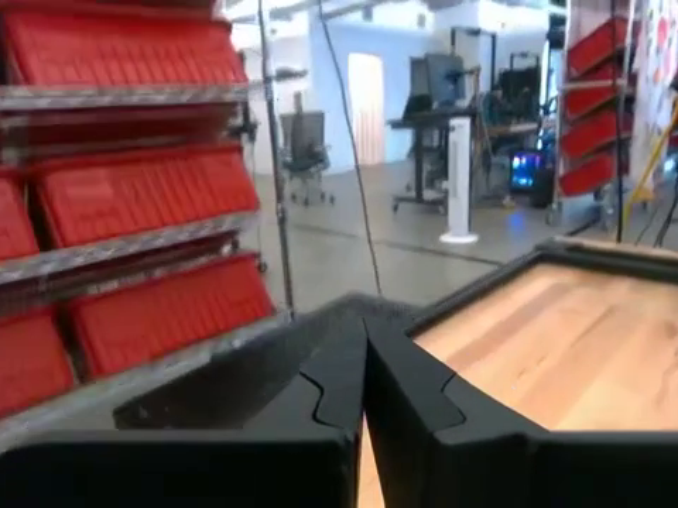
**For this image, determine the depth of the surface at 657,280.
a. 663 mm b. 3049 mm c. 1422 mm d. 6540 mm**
a.

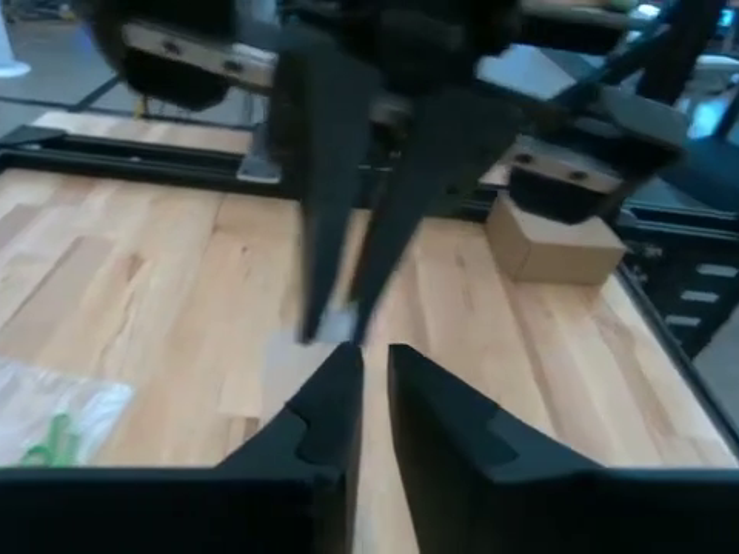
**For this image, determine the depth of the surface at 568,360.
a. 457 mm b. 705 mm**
a.

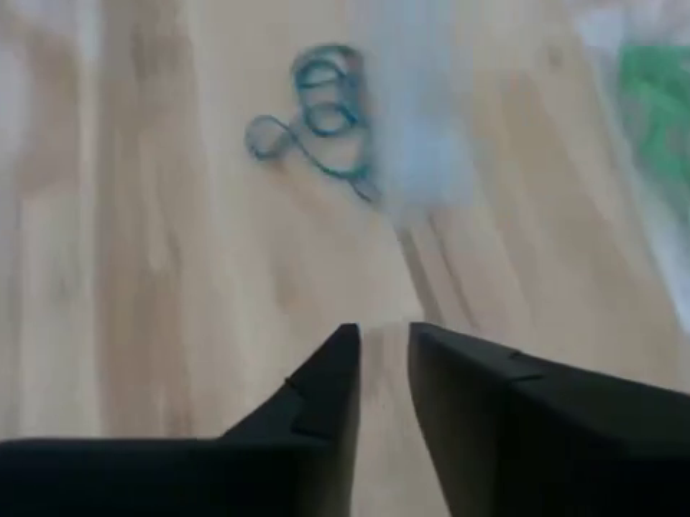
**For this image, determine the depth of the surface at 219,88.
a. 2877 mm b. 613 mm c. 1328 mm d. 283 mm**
d.

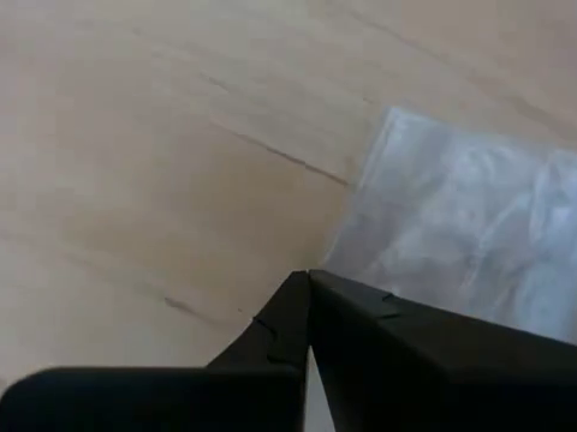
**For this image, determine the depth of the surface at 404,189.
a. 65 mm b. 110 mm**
b.

